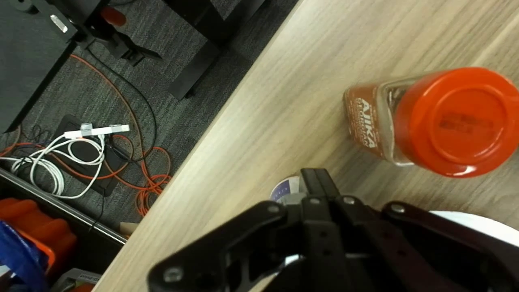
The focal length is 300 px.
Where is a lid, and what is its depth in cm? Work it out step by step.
Pixel: (456, 127)
Edge pixels: (456, 69), (456, 177)
Apparent size = 177 - 69 = 108 px
Real size: about 4.1 cm
Depth = focal length * real size / apparent size = 300 * 4.1 / 108 = 11.4 cm
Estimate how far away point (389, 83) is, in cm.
14.2
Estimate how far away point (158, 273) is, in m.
0.086
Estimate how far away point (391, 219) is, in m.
0.115
